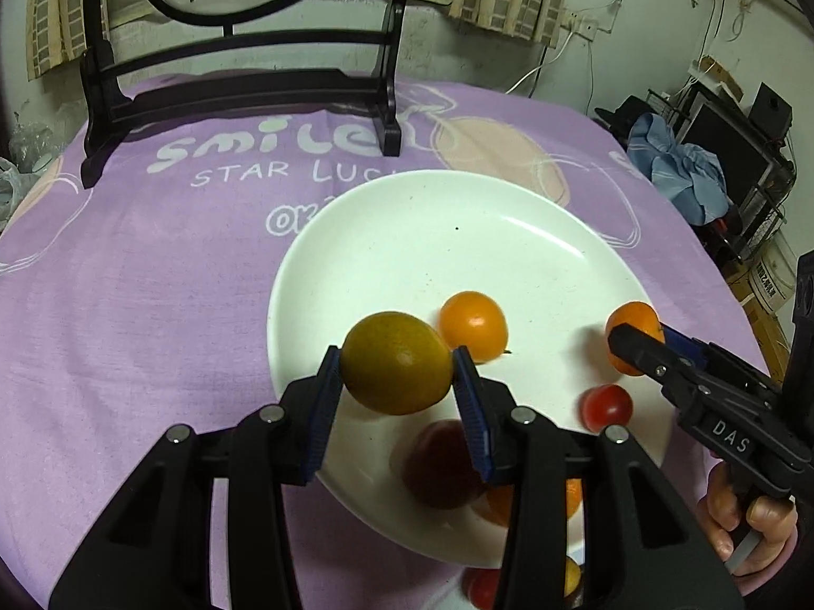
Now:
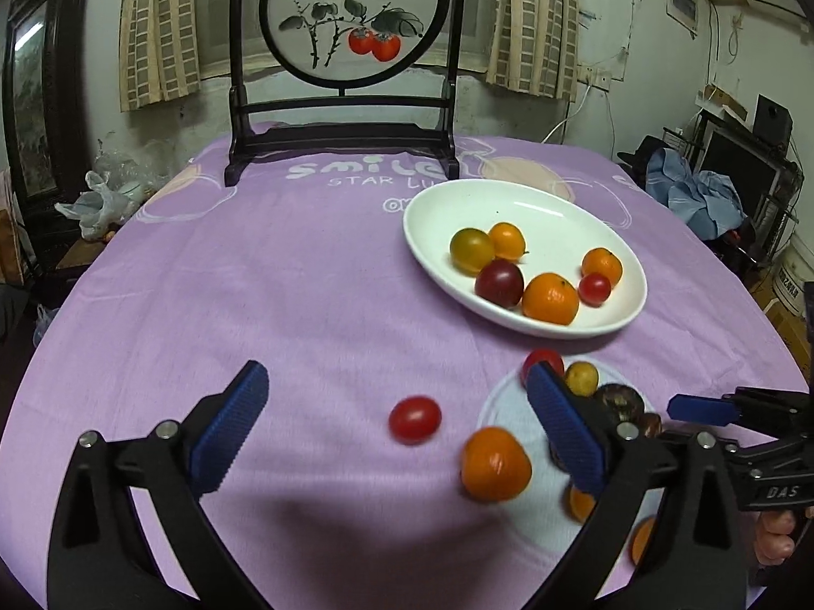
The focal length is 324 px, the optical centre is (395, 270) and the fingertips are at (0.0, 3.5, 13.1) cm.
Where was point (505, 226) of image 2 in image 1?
[475, 307]
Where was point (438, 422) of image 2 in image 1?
out of view
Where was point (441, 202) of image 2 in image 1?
[364, 215]
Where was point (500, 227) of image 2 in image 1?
[463, 309]
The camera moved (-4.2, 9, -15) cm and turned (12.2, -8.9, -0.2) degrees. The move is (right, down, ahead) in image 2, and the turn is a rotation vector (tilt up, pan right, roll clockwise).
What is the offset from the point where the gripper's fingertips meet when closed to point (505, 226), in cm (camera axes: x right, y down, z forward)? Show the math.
In image 1: (475, 307)
Lens distortion: small
Corrected for the turn = (475, 307) rotated by (-12.2, 8.9, 0.2) degrees = (537, 384)
Shift in y = 384 - 226 = 158 px
Pixels from centre = 384 - 270 = 114 px
Depth = (focal length × move down - pixels from centre × move ahead) / shift = (324 × 9 - 114 × (-15)) / 158 = (2916 - (-1710)) / 158 = 4626 / 158 = 29.3 cm
Right of the camera ≈ 10.4 cm
Down from the camera ≈ -4.2 cm
From the fingertips = (right, down, depth) - fingertips = (10.4, -4.2, 29.3) - (0.0, 3.5, 13.1) = (10.4, -7.7, 16.2) cm
If I closed now, would that point be between the fingertips? no
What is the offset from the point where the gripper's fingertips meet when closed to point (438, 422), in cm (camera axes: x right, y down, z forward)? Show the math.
In image 1: out of view, so can't triangulate
Estimated depth ≈ 16.3 cm
Right of the camera ≈ 2.3 cm
Down from the camera ≈ 8.3 cm
From the fingertips = (right, down, depth) - fingertips = (2.3, 8.3, 16.3) - (0.0, 3.5, 13.1) = (2.3, 4.8, 3.2) cm
If I closed now, would that point be between the fingertips? no
